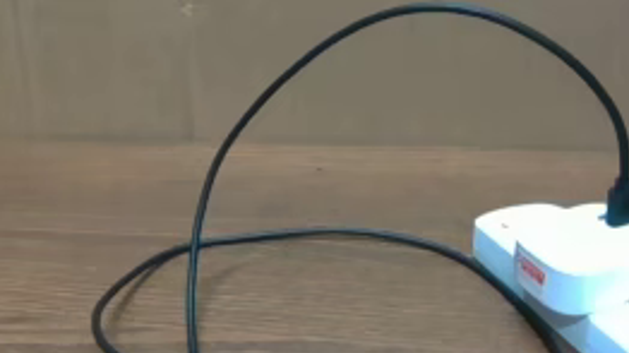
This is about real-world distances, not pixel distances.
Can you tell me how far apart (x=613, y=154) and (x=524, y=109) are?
0.237 feet

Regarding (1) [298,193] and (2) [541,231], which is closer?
(2) [541,231]

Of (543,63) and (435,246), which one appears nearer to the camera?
(435,246)

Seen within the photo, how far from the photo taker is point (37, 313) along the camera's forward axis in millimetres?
435

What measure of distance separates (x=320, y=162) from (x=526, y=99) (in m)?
0.163

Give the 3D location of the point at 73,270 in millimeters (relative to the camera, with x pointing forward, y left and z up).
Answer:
(477, 153, -59)

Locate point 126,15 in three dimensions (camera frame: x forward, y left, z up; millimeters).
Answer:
(625, 156, 133)

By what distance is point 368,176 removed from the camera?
591 millimetres

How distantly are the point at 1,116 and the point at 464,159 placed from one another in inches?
15.86

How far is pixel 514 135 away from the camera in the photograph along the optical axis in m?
0.633

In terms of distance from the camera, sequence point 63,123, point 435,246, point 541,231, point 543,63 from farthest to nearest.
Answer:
point 63,123, point 543,63, point 435,246, point 541,231

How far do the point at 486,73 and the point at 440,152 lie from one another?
2.73 inches

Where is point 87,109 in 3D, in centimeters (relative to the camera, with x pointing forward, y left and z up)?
(66.4, 20.0, 5.9)

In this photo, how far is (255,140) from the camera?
65.4 centimetres

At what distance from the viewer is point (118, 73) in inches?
25.48

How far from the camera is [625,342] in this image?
0.380m

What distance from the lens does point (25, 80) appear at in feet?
2.162

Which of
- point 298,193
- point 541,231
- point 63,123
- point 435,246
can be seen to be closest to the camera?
point 541,231

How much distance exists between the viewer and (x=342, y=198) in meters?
0.563

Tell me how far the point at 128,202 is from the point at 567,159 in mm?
328

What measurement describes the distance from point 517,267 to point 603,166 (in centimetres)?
22.0

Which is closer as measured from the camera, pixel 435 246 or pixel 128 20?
pixel 435 246

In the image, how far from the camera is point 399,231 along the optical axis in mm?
520
